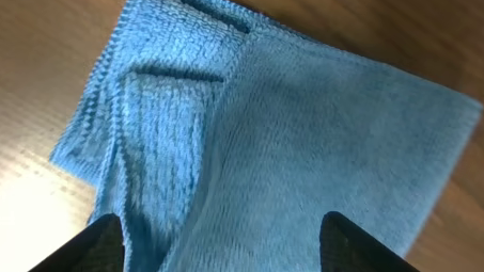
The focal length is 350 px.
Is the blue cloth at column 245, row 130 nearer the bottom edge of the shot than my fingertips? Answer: no
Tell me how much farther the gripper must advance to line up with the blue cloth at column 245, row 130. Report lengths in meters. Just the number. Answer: 0.062
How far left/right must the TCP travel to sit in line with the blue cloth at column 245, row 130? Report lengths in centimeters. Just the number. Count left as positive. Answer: -1.2
